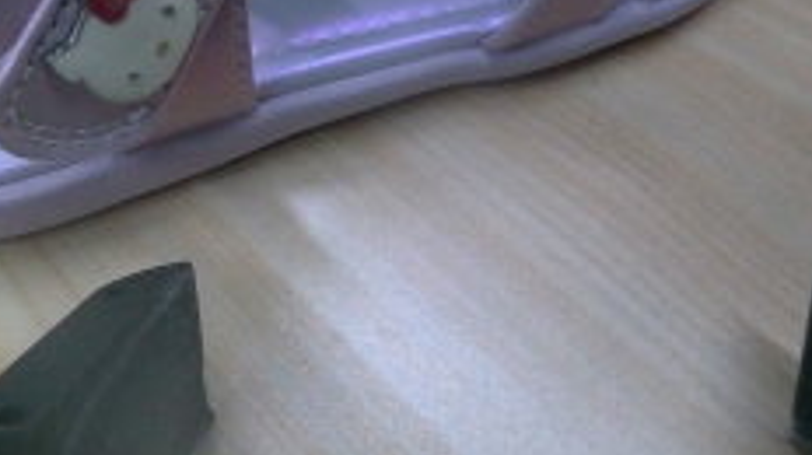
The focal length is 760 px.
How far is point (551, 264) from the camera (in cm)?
11.3
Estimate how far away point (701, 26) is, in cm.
13.6
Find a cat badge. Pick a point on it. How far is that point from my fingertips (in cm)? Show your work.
Where the fingertips would meet: pixel (493, 306), depth ≈ 11.2 cm
Cat badge: pixel (120, 26), depth ≈ 7.7 cm
Ahead = object depth - fingertip depth = 7.7 - 11.2 = -3.5 cm
Right of the fingertips ≈ -4.1 cm
Down from the fingertips ≈ -3.1 cm
Straight-line distance = √(ahead² + right² + down²) = √((-3.5)² + (-4.1)² + (-3.1)²) = 6.2 cm
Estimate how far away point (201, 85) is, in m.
0.098
